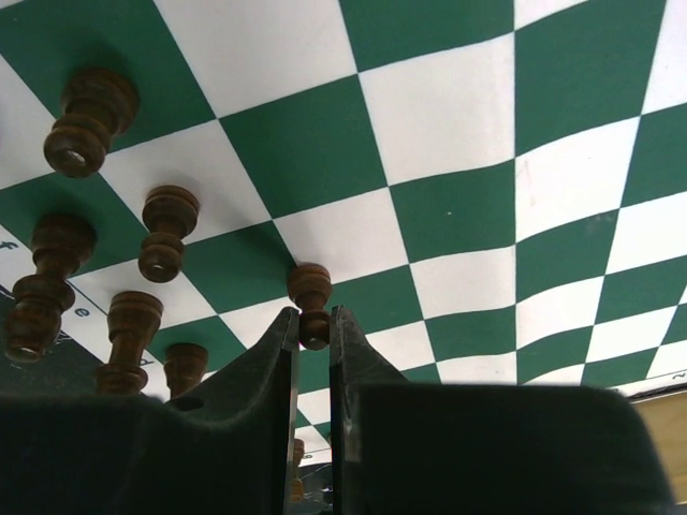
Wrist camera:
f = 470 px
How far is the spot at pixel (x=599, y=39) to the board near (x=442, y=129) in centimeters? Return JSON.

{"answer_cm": 4.2}

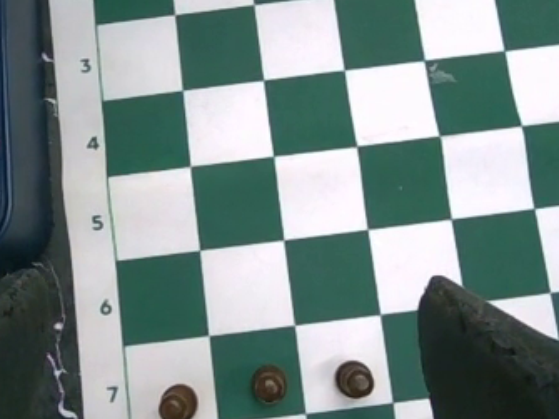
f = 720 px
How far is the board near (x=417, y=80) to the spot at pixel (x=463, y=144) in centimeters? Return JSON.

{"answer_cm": 3.5}

